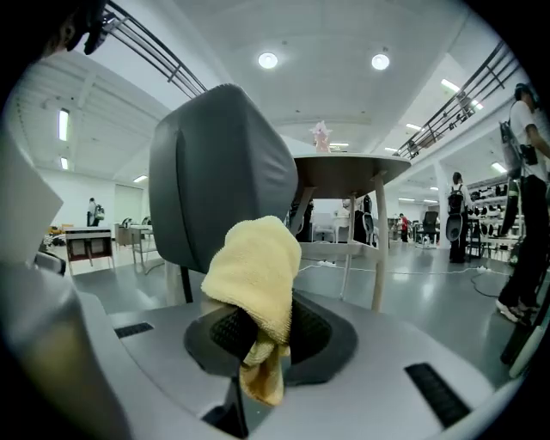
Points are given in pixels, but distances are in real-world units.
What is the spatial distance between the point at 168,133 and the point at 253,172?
9.07 inches

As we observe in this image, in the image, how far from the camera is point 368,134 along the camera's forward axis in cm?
573.7

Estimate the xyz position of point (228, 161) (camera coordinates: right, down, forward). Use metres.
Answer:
(-0.074, -0.095, 0.187)

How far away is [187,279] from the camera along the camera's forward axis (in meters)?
0.393

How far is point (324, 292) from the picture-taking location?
39.71 inches

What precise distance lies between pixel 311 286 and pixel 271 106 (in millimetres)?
7234

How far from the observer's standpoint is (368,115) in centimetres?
447.9

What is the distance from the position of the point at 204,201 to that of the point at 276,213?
127 millimetres

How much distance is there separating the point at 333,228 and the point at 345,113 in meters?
5.993

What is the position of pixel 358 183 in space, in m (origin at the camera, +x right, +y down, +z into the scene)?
(0.356, -0.165, 0.485)

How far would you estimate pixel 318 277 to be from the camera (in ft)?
4.367

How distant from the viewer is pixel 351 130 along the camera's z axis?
18.968 feet

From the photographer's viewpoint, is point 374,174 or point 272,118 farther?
point 272,118

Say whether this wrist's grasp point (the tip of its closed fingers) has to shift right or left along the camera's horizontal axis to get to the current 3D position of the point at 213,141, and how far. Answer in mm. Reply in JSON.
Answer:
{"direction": "left", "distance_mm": 95}

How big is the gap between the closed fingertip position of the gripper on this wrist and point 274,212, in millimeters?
129

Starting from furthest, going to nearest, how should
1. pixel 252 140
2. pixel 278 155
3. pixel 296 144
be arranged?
pixel 296 144
pixel 278 155
pixel 252 140

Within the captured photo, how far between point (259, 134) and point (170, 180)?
0.202m

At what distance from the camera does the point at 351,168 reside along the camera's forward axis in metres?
0.363

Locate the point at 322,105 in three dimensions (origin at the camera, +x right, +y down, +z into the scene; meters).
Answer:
(2.207, -5.415, 4.608)

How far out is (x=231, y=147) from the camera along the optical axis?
0.594 feet

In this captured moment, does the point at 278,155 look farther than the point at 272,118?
No

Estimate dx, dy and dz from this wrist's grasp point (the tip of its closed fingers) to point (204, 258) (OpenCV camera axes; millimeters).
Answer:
(-136, 20, 132)

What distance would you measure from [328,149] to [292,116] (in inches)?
291.14

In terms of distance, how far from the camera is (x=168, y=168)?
0.217 meters

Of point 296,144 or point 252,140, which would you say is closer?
point 252,140

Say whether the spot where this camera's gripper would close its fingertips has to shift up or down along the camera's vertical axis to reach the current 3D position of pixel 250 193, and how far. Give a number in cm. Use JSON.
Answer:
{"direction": "up", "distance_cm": 9.6}

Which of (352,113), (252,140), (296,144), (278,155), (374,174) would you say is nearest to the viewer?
(252,140)
